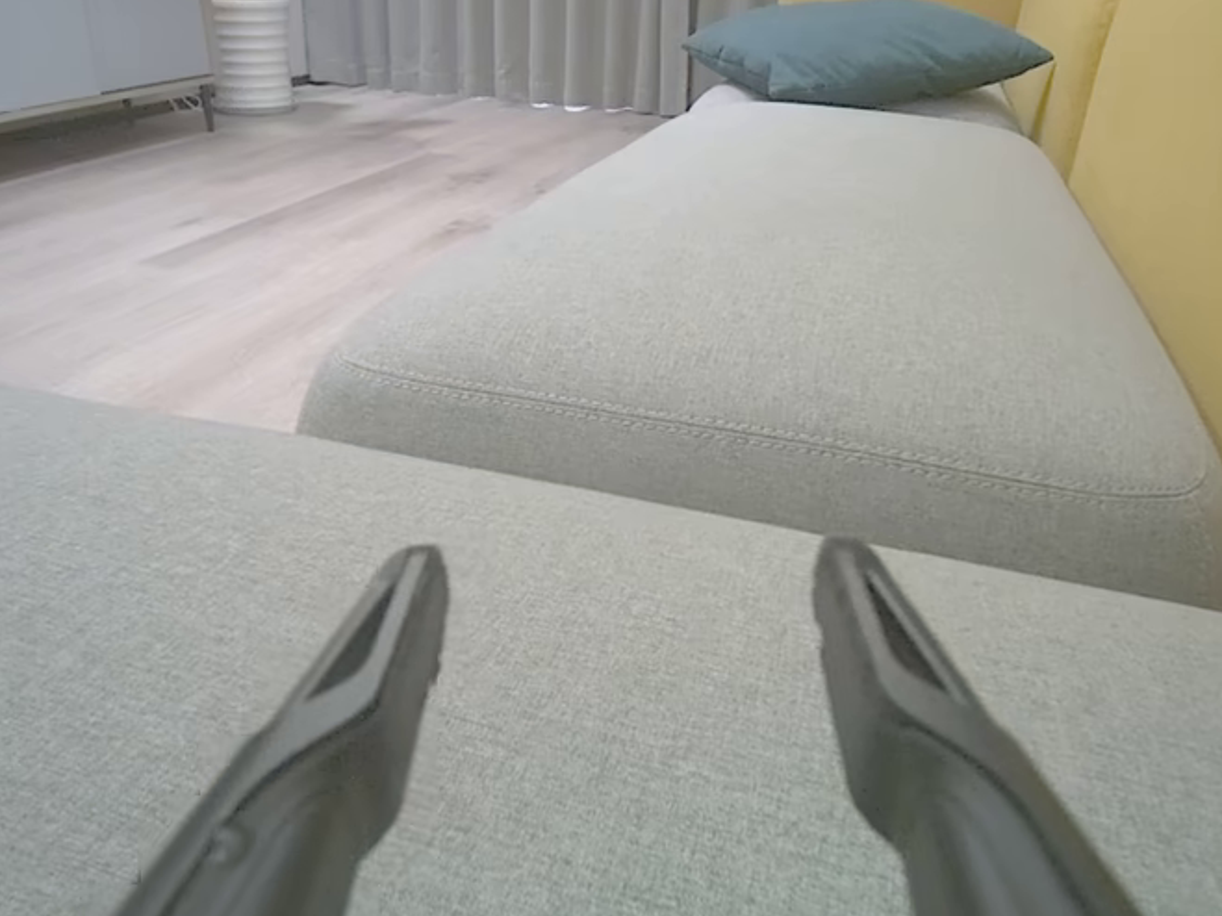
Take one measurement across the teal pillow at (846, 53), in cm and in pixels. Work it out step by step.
Actual size: about 51.8 cm
Opposite edges: (707, 66), (1025, 38)
Size in the image = sqrt((1025 - 707)^2 + (66 - 38)^2) = 319 px
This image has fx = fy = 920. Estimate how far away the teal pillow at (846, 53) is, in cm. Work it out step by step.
Depth = focal length * actual size / size in the image = 920 * 51.8 / 319 = 149.4 cm
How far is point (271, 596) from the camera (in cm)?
28.4
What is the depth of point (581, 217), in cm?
73.7
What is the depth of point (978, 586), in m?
0.326
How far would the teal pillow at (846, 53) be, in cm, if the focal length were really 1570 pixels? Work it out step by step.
Depth = focal length * actual size / size in the image = 1570 * 51.8 / 319 = 254.9 cm
